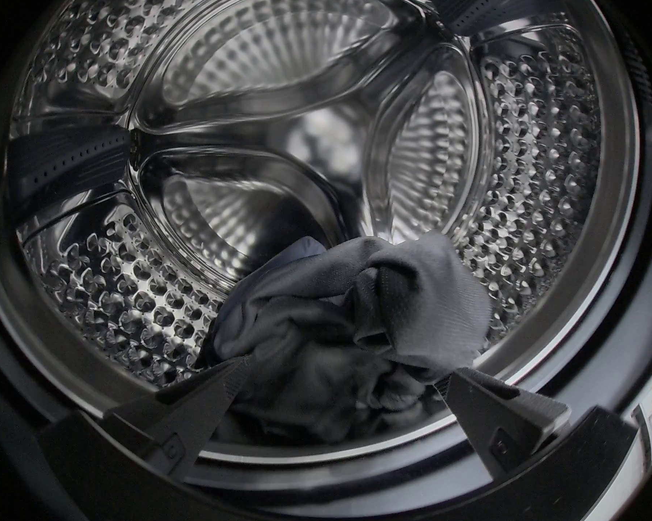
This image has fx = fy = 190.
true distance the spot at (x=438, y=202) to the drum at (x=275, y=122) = 0.247 m
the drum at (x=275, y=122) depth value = 0.163 m
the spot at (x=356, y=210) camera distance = 0.222 m
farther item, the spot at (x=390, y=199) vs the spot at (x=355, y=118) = The spot at (x=390, y=199)
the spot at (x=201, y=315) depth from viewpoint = 0.212 m
